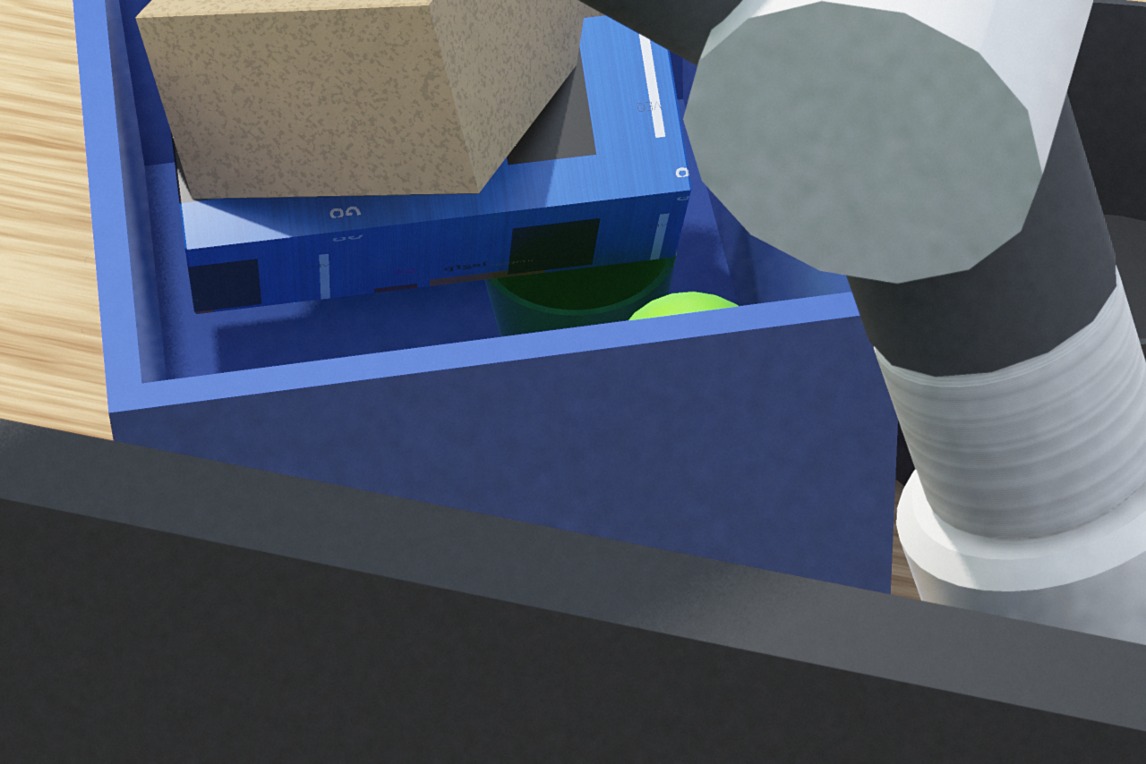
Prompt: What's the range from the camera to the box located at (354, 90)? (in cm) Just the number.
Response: 129

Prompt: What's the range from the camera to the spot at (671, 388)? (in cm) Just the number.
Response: 121

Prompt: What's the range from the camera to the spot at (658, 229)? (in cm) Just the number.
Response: 139

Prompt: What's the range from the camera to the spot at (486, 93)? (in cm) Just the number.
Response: 130

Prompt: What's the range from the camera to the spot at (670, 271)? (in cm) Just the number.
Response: 142

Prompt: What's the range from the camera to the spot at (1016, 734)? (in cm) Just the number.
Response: 66

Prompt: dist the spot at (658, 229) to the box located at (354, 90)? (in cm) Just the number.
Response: 16

